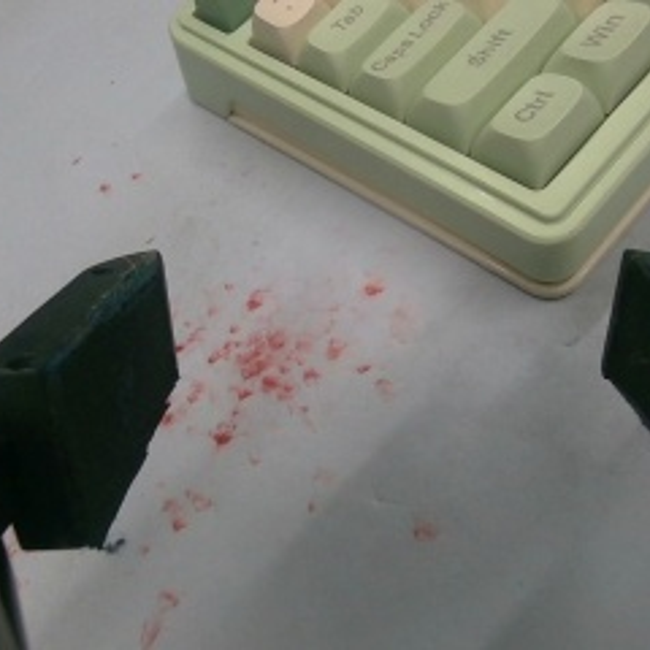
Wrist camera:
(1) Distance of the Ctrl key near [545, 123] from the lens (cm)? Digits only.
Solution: 11.5
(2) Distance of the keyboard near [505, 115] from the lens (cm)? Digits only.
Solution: 11.9
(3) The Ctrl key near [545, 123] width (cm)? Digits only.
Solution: 2.2
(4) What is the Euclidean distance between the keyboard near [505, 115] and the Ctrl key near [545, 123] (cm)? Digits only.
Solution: 0.9
